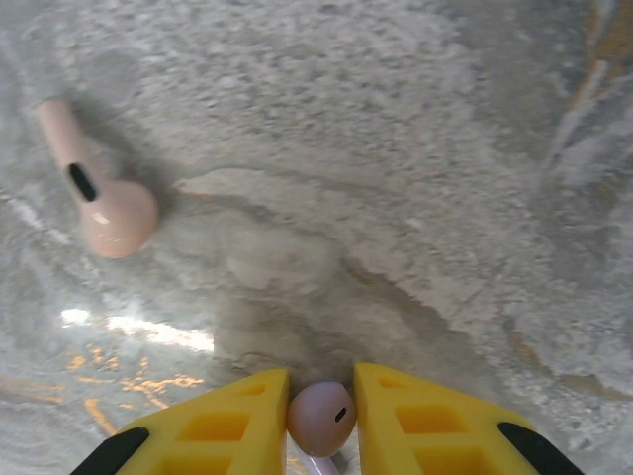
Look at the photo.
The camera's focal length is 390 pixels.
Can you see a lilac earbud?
Yes.
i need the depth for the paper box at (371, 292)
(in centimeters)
This photo doesn't show any paper box.
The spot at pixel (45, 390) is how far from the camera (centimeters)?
Approximately 9.5 cm.
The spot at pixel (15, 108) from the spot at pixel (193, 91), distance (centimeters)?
It's about 3.7 cm.
